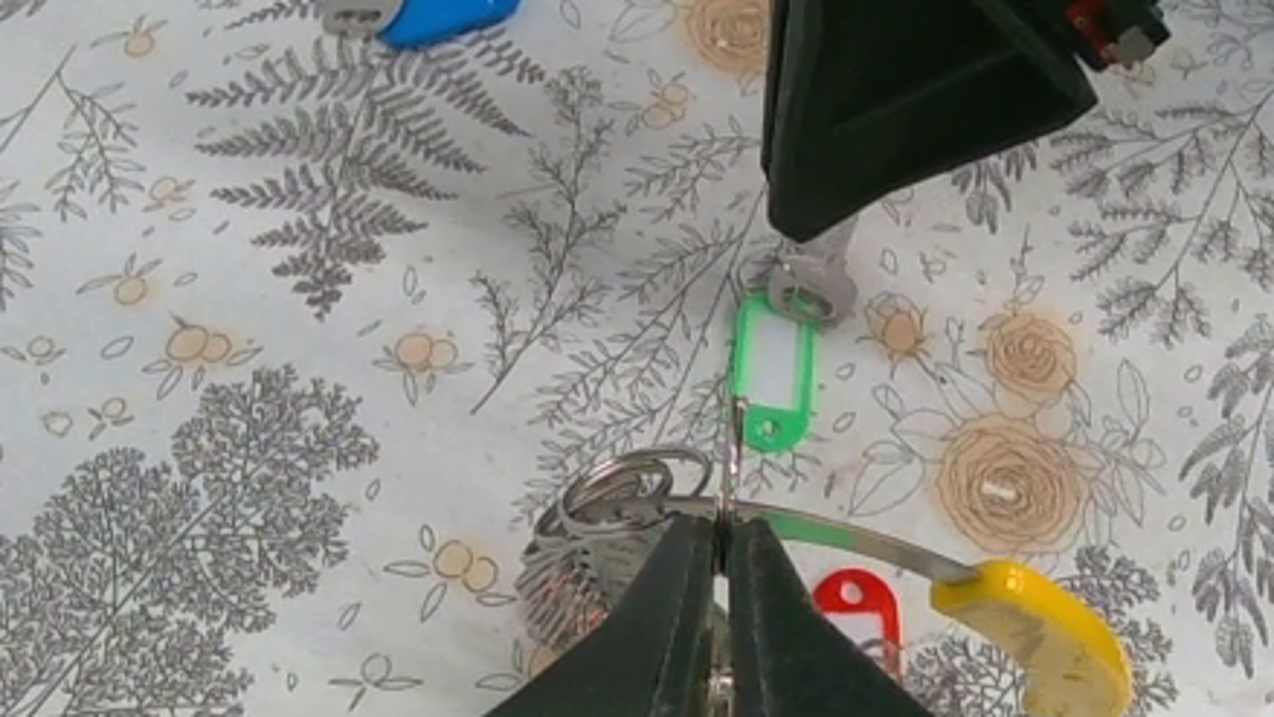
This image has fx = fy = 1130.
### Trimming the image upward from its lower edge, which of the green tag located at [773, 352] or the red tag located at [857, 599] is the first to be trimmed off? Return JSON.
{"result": "the red tag"}

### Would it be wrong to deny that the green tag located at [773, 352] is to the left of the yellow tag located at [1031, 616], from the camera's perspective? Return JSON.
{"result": "yes"}

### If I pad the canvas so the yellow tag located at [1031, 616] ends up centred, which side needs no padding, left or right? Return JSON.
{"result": "left"}

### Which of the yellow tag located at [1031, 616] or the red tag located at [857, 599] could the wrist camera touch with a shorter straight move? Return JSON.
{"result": "the yellow tag"}

